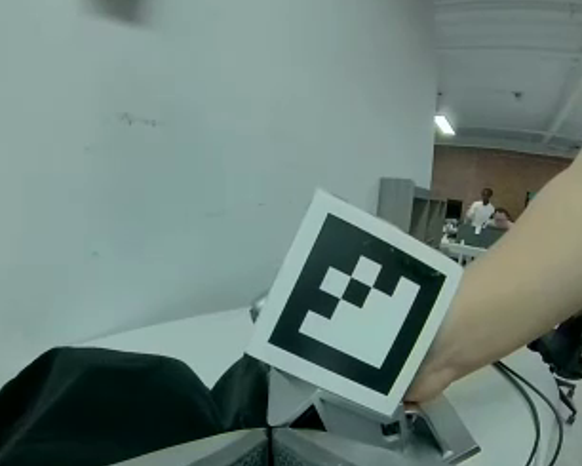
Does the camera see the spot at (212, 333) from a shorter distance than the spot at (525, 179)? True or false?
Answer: True.
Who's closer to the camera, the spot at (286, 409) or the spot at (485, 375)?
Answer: The spot at (286, 409).
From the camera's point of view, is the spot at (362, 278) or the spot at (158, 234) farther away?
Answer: The spot at (158, 234).
